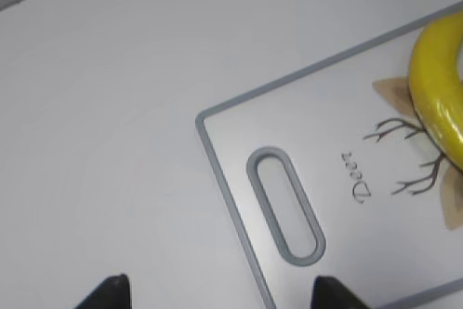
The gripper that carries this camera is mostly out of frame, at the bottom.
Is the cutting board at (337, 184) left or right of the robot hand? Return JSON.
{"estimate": "right"}
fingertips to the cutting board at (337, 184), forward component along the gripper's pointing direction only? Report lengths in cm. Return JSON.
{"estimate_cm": 26.7}
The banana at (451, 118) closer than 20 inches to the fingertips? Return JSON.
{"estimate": true}
